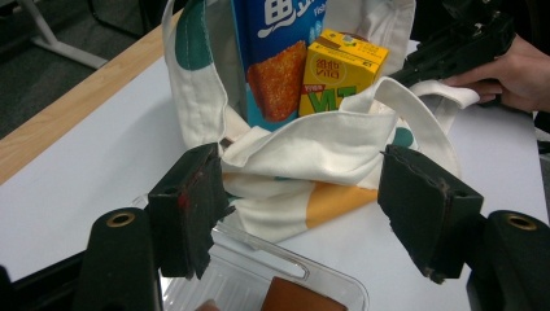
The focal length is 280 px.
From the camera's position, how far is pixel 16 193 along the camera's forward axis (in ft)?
0.883

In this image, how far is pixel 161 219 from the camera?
71 mm

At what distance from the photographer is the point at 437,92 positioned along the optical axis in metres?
0.315

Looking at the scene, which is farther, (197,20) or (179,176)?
(197,20)

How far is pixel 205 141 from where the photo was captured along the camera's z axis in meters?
0.198

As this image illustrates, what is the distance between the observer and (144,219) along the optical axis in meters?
0.067

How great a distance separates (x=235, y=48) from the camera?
220mm

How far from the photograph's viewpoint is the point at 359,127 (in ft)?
0.719

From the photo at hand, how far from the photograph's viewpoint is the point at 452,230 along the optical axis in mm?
71

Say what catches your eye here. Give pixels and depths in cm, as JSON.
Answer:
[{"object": "tray", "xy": [260, 266], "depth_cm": 23.6}, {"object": "bag", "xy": [305, 148], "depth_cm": 22.3}]

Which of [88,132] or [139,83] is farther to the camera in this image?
[139,83]

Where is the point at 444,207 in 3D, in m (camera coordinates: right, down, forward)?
(0.042, 0.013, 0.070)

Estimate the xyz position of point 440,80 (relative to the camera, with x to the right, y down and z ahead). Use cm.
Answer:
(19.2, -8.7, 32.6)

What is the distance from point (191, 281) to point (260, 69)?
0.609 feet

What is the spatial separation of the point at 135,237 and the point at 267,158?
0.511ft

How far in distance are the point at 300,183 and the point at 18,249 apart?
0.246 meters

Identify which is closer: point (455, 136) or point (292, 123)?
point (292, 123)

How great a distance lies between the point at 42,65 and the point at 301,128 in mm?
1717
